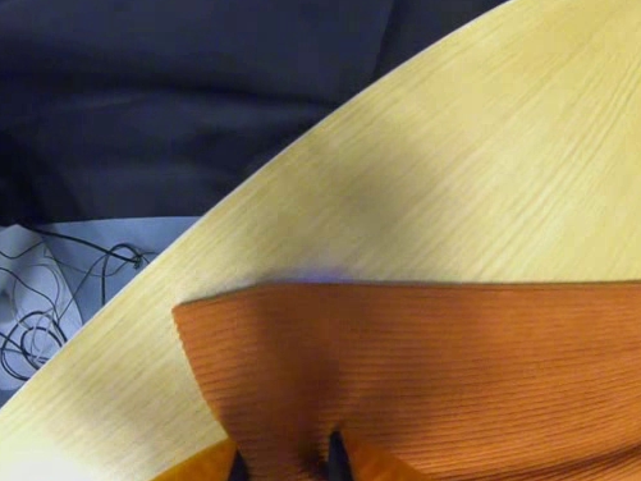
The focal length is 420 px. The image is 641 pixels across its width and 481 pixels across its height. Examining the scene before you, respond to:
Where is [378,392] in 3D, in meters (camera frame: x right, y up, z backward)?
(0.020, -0.058, -0.128)

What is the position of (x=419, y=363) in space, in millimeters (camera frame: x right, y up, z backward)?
(34, -47, -132)

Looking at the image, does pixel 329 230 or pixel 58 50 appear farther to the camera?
pixel 58 50

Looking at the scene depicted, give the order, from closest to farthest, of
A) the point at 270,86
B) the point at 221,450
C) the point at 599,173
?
1. the point at 221,450
2. the point at 599,173
3. the point at 270,86

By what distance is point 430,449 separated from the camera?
0.13 meters

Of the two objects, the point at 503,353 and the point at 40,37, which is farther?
the point at 40,37

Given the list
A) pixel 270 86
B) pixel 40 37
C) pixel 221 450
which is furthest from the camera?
pixel 270 86

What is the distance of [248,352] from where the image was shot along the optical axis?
12.1 centimetres

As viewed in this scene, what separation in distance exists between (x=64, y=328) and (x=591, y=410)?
1.00 m

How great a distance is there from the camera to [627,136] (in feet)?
0.54

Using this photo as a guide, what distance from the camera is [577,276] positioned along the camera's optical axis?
0.15 m

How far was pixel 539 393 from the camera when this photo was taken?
0.14 meters

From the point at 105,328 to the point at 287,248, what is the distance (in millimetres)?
73

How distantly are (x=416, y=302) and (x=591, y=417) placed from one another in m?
0.11

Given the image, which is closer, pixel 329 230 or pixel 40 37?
pixel 329 230

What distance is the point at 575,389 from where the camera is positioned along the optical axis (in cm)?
13.7

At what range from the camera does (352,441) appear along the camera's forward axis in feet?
0.38

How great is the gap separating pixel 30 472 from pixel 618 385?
269 mm

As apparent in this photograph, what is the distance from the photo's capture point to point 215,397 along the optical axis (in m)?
0.12

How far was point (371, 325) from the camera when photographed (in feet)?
0.43

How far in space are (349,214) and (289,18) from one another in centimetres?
47.6

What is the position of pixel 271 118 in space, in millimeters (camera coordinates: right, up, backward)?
(-84, 253, -708)

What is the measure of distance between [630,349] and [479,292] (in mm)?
95
